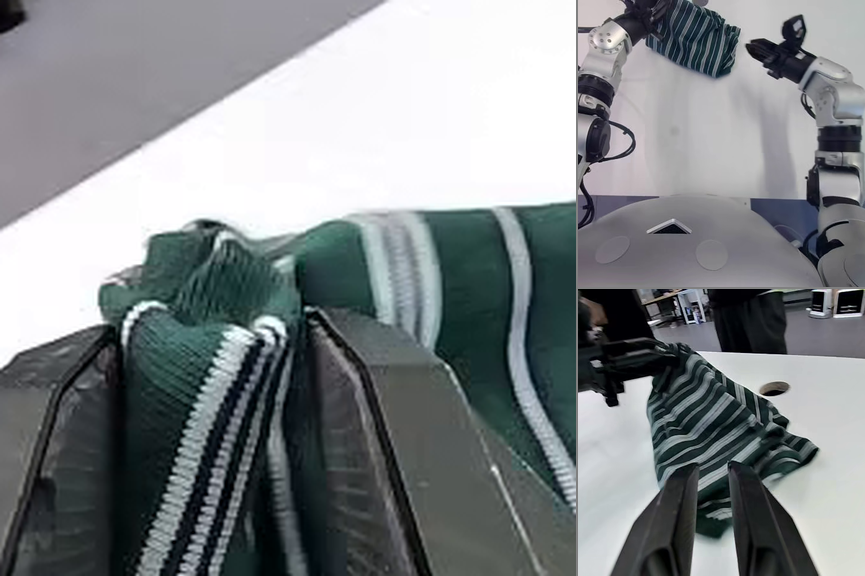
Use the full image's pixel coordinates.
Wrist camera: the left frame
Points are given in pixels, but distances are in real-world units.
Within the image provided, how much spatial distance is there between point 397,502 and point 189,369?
0.104 ft

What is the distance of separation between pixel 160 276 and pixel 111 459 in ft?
0.101

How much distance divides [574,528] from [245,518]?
44mm

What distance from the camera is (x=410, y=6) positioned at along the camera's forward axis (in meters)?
0.390

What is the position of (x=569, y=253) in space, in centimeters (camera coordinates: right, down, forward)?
(4.7, -0.6, 14.2)

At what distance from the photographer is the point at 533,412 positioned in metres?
0.132

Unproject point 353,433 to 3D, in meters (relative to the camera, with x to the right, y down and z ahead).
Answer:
(0.006, 0.014, 0.075)

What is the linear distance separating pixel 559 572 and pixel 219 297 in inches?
2.13

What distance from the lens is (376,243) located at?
12.2 cm

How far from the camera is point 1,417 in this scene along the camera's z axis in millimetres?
69

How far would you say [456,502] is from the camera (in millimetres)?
65

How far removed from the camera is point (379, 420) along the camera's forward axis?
71 millimetres

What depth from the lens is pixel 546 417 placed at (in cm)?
13.2

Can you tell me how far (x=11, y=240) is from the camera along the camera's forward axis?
0.312m

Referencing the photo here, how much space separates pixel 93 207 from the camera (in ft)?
1.044

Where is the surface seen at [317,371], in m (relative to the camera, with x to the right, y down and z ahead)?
(0.003, 0.009, 0.088)

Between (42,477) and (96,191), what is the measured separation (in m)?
0.276

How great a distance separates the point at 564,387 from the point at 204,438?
0.238 feet
